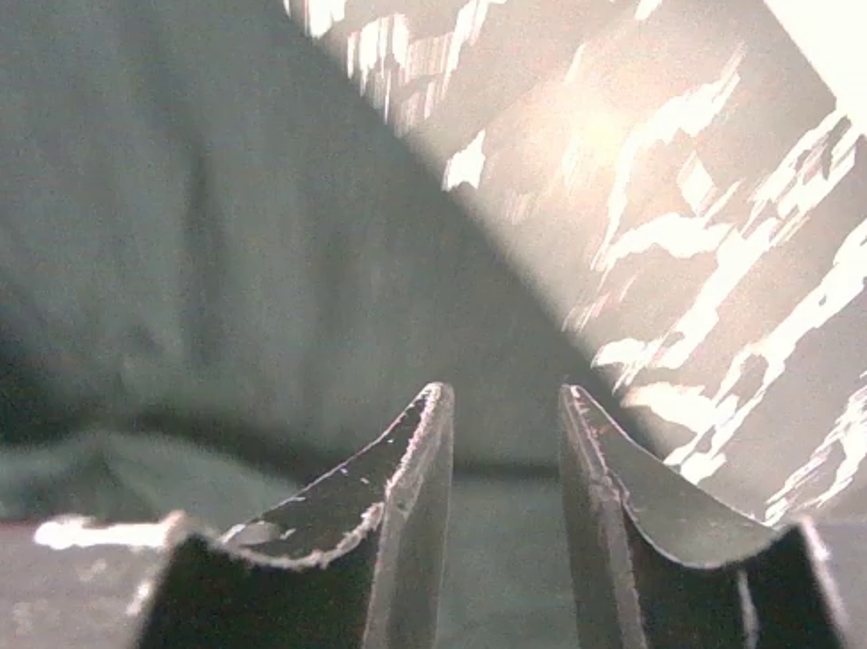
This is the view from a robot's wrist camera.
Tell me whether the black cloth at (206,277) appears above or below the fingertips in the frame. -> above
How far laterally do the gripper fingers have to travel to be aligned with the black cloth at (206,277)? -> left: 9.6 cm
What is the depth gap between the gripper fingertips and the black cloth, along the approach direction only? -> 7.1 cm
